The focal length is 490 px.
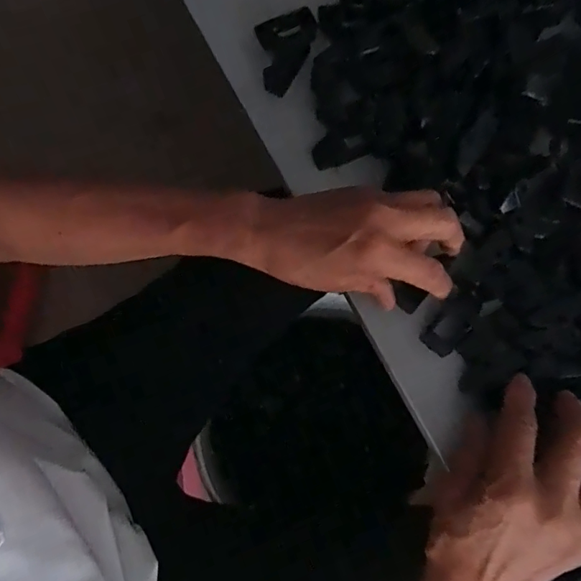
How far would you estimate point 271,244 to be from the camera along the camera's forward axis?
310 mm

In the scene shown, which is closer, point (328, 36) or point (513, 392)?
point (513, 392)

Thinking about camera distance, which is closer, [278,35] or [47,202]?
[47,202]

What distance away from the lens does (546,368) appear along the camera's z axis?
325 mm

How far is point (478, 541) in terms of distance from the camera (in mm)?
265

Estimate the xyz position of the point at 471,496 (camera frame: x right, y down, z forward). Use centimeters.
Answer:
(10.3, 11.8, 27.3)

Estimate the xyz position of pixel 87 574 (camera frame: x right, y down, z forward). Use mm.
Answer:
(-111, 155, 259)

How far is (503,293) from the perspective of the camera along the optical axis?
0.34m

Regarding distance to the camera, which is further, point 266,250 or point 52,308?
point 52,308

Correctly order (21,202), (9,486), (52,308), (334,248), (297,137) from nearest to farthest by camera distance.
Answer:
(9,486) → (334,248) → (21,202) → (297,137) → (52,308)

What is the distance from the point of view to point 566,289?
340 millimetres

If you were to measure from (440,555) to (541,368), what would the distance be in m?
0.14

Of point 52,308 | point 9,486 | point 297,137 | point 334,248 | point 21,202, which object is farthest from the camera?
point 52,308

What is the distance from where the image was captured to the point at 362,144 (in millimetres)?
381

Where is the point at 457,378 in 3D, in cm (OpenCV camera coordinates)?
(11.6, 6.2, 33.7)

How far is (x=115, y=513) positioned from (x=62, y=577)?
15.9 centimetres

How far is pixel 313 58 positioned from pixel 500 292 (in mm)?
236

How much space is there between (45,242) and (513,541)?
34.6 centimetres

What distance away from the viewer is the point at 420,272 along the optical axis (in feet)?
0.97

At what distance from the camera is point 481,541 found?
0.866 ft

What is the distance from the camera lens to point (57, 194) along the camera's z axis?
329 mm

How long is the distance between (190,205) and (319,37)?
7.51 inches
